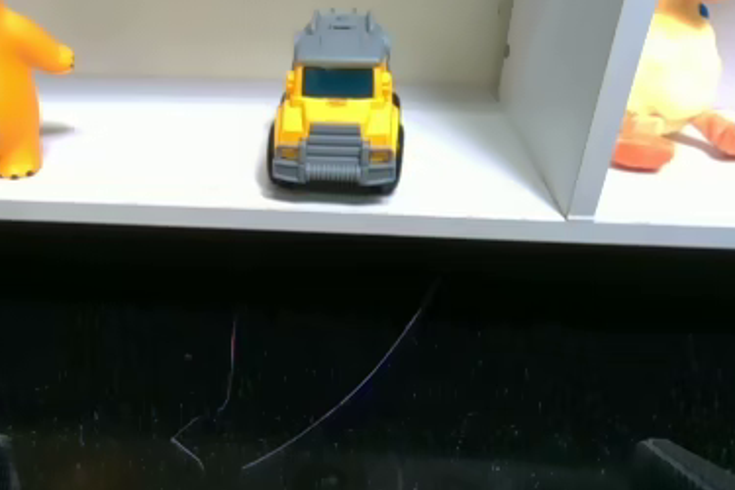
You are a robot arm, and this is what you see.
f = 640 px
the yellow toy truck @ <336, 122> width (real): 2.1 inches.
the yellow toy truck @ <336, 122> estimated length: 3.1 inches.
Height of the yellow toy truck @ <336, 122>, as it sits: 2.9 inches.
